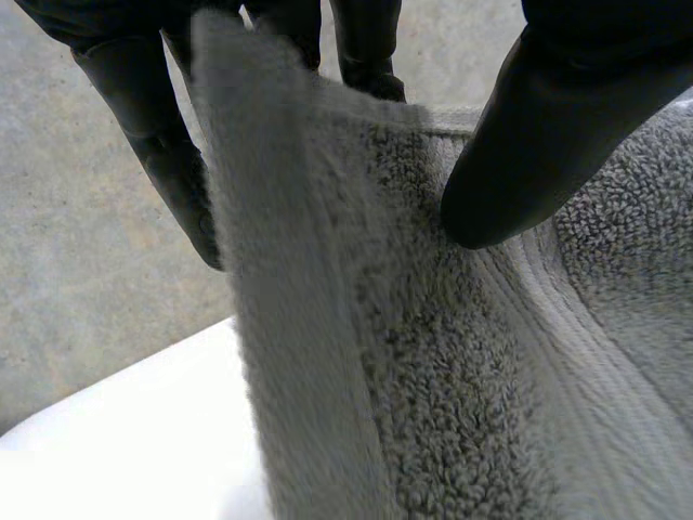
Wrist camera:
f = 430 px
Query: If you measured straight from the spot at column 20, row 151 to the spot at column 512, row 23 with a ruler, what would you get (metres)? Round it.
Result: About 0.73m.
Query: Compared to the spot at column 78, row 282, how much farther from the lens is the spot at column 463, row 86 (metres)? Round it.
Result: Around 0.15m, I think.
Query: Can you tell how far the spot at column 75, row 295 is from the camera (metres)? Round it.
Result: The depth is 0.53m.
Query: What depth would a depth sensor at the camera report for the spot at column 512, row 23 (metres)? Round it.
Result: 0.69m.
Query: What distance separates the spot at column 20, row 418 from the camera (metres)? Round it.
Result: Approximately 0.53m.
Query: Quick one: depth of the spot at column 68, row 413 (metres)? Round it.
Result: Depth: 0.50m.
Query: Depth of the spot at column 20, row 151 from the viewer (metres)? Round it.
Result: Its depth is about 0.49m.
